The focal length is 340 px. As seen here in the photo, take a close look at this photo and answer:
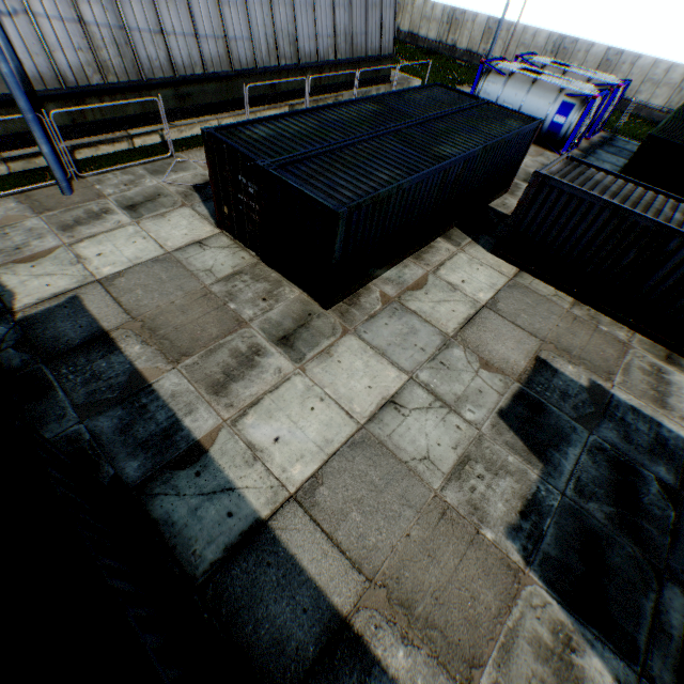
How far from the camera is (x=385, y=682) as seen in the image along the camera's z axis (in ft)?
16.3

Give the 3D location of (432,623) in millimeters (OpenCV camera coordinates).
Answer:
(1444, 4503, 5469)

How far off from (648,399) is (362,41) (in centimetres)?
2436

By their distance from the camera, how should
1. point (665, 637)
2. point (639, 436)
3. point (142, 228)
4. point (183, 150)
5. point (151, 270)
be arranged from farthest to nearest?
1. point (183, 150)
2. point (142, 228)
3. point (151, 270)
4. point (639, 436)
5. point (665, 637)

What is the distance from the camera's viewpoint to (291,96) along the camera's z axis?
1942 centimetres

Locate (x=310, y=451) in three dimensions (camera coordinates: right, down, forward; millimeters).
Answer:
(-648, 2251, 7027)

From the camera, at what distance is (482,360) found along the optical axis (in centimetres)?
919

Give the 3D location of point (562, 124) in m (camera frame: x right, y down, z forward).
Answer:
(12.50, -12.32, 19.38)

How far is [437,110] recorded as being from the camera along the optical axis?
13.4 m

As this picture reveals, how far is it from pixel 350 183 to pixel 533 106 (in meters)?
18.4

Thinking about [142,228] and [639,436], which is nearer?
[639,436]

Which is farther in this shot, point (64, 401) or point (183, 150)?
point (183, 150)

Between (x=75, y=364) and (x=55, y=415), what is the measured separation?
1.25 metres

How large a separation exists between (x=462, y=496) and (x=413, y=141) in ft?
34.0

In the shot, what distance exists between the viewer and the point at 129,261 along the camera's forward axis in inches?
395

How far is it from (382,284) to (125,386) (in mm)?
7341

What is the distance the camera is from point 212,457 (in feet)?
22.0

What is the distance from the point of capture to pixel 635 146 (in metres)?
23.2

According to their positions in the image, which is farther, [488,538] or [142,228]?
[142,228]

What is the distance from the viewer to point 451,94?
49.7ft

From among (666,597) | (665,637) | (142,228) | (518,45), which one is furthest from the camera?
(518,45)

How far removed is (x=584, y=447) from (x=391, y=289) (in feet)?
20.8

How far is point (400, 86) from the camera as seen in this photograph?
24.4m
